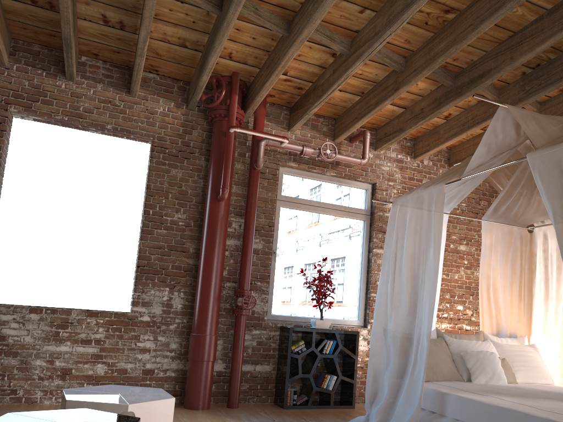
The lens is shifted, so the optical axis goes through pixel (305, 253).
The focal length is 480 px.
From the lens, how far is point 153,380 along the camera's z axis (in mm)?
4824

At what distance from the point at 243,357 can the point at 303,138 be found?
2606 mm

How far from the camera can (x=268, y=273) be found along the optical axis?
5.40 m

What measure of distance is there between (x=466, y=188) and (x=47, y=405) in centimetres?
435

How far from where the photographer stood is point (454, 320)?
637cm

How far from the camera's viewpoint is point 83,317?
4635 mm

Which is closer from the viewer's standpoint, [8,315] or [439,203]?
[439,203]

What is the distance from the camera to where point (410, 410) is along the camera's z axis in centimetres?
375

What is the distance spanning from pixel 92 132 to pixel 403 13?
3.29 metres

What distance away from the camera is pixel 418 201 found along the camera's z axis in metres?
4.16

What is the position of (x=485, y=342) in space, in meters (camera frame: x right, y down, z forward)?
(1.75, 0.87, 4.72)

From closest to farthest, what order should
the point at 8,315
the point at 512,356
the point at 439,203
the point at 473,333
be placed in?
the point at 439,203 → the point at 8,315 → the point at 512,356 → the point at 473,333

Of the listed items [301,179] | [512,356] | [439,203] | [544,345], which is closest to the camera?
[439,203]

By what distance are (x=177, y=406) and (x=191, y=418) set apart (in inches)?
21.1

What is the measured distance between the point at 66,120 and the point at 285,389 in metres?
3.47

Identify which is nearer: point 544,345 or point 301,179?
point 544,345

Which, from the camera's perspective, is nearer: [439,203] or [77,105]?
[439,203]

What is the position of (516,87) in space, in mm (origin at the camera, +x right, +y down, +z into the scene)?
(2093, -1647, 4830)

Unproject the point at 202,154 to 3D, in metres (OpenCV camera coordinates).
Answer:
(-1.12, -1.06, 5.23)

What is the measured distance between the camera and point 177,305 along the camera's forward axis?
4989mm

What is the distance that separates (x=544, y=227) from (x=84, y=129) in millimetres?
4888

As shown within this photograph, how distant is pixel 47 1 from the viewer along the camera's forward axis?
4039 mm

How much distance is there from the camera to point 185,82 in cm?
522
